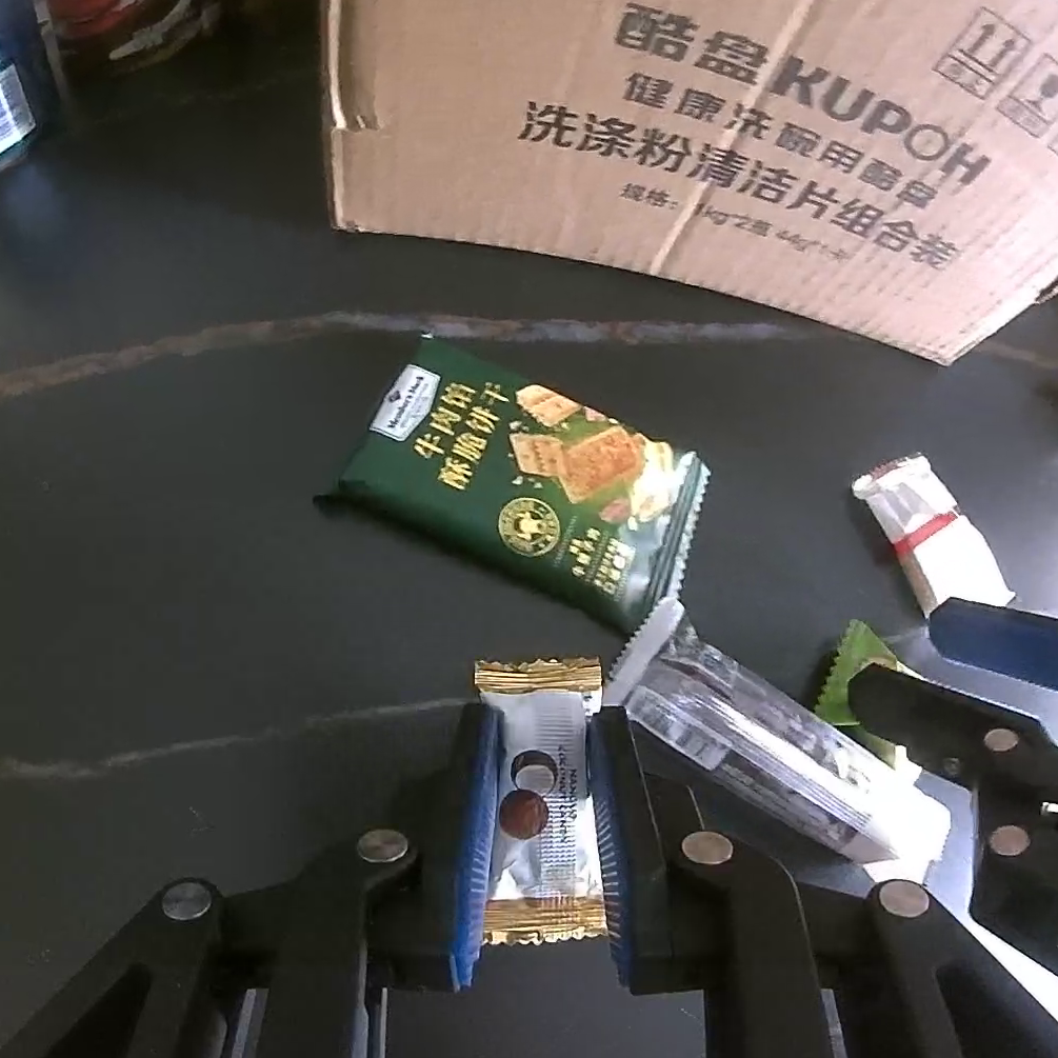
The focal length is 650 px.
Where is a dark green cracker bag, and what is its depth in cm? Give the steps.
Pixel: (531, 484)
Endpoints: (377, 410), (686, 555)
Size in the image = √((686 − 377)² + (555 − 410)²) = 341 px
Real size ≈ 8.5 cm
Distance = focal length × real size / size in the image = 650 × 8.5 / 341 = 16.2 cm
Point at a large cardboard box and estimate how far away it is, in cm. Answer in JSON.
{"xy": [710, 90], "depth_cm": 11.9}
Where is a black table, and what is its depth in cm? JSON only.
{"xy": [25, 532], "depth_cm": 13.2}
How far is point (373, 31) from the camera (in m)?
0.106
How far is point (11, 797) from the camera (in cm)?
11.2
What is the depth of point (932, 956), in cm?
5.3
